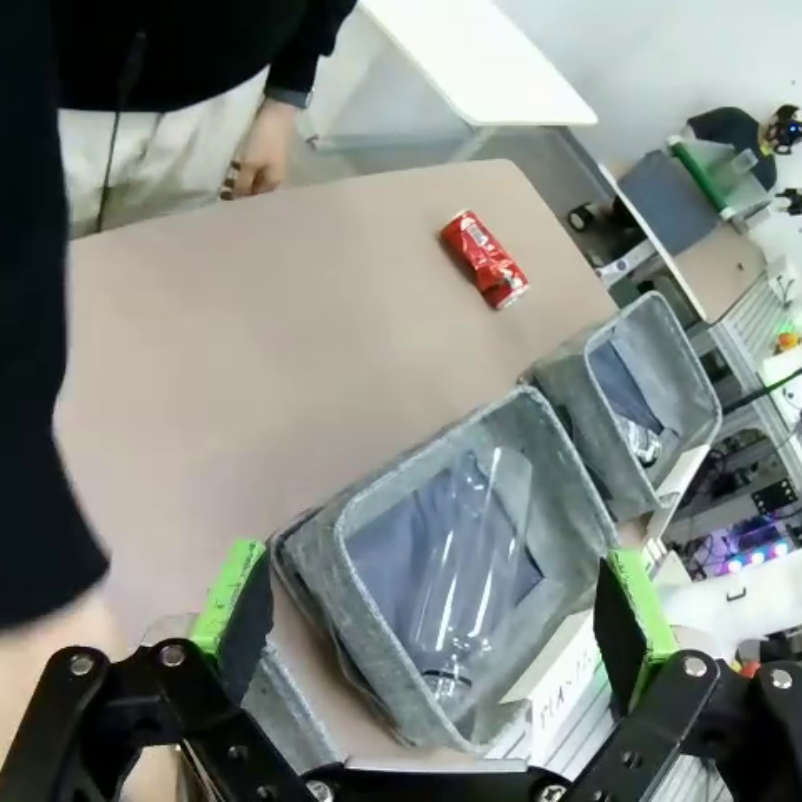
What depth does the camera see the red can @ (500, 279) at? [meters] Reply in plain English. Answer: The red can @ (500, 279) has a depth from the camera of 0.731 m.
